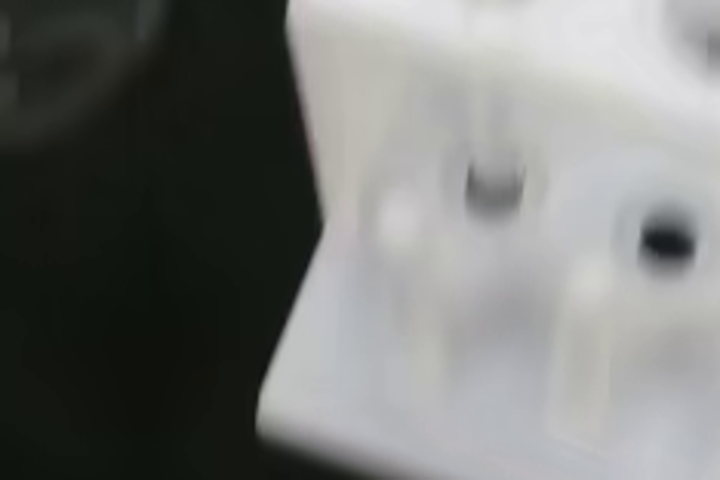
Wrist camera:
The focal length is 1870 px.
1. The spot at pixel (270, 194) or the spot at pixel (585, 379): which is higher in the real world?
spot at pixel (585, 379)
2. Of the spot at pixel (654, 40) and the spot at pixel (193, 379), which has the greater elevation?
spot at pixel (654, 40)
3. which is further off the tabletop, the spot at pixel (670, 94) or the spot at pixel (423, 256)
spot at pixel (670, 94)
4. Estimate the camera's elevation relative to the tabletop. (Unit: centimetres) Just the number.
30.2
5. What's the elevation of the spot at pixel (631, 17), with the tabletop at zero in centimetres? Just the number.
8.9
